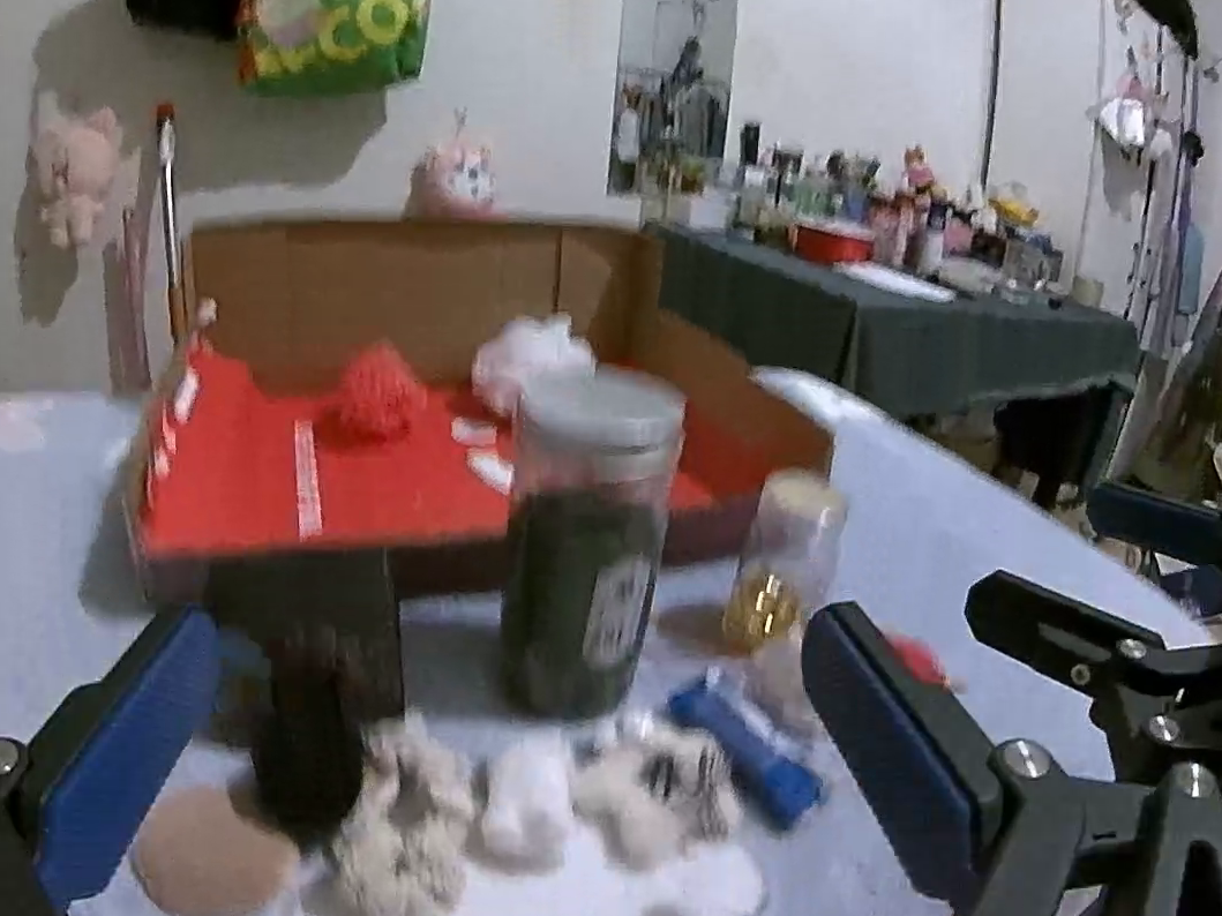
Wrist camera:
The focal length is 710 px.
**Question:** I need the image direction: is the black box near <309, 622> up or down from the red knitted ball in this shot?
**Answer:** Down.

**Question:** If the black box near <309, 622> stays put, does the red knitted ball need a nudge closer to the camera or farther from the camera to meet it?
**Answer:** Closer.

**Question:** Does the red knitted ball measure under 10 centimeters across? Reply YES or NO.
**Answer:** YES.

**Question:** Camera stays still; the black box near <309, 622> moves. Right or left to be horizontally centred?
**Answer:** Right.

